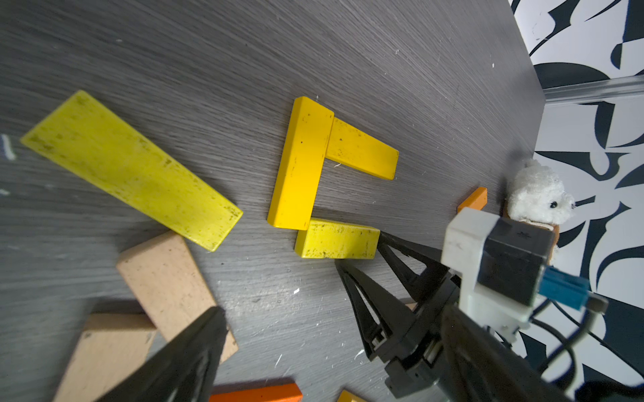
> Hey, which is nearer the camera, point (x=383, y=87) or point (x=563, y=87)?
Point (x=383, y=87)
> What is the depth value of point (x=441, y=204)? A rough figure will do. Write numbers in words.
Thirty-four centimetres
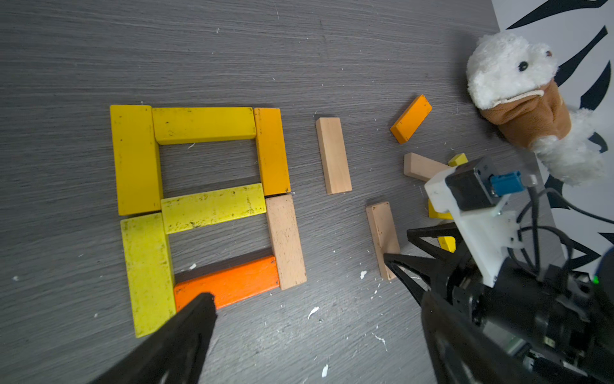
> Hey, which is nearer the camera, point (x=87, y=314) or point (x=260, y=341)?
Point (x=87, y=314)
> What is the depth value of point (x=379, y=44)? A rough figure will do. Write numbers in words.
Thirty-five centimetres
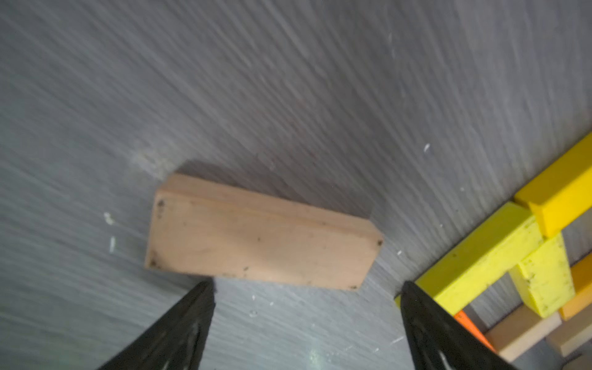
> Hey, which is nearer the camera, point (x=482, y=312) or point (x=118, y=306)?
Point (x=118, y=306)
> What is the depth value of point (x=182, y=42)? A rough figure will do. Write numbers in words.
Six centimetres
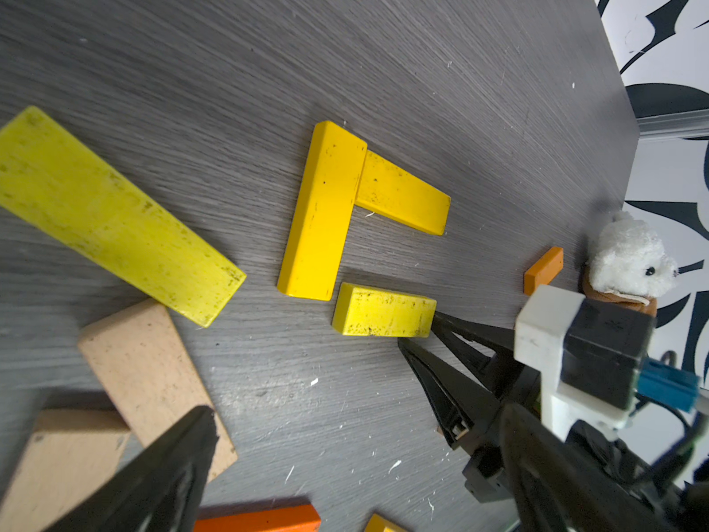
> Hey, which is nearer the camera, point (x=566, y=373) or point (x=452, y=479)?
Point (x=566, y=373)
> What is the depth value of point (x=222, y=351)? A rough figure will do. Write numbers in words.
Fifteen centimetres
